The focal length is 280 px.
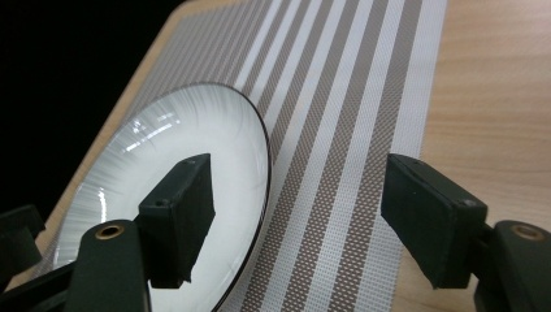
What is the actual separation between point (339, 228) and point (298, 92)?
101 millimetres

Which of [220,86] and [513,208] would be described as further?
[220,86]

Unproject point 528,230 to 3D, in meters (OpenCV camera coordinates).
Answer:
(0.056, 0.017, 0.062)

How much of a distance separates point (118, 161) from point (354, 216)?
7.70 inches

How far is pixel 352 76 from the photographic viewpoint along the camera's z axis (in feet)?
0.605

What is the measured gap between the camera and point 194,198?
8.3cm

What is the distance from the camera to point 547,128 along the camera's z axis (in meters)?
0.122

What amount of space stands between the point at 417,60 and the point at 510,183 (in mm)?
85

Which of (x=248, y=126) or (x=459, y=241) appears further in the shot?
(x=248, y=126)

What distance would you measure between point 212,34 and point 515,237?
0.995 feet

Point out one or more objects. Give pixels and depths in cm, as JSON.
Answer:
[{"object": "mat", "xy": [337, 130], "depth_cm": 17.1}, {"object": "plate", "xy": [195, 137], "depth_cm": 22.0}]

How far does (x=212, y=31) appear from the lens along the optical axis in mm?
300

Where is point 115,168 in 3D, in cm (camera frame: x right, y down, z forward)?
(-13.3, 1.1, 23.4)

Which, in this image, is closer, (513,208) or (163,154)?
(513,208)

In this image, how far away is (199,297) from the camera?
163 millimetres

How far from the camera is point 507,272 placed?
0.055 meters

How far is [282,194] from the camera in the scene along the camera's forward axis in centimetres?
16.9

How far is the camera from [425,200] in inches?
3.01
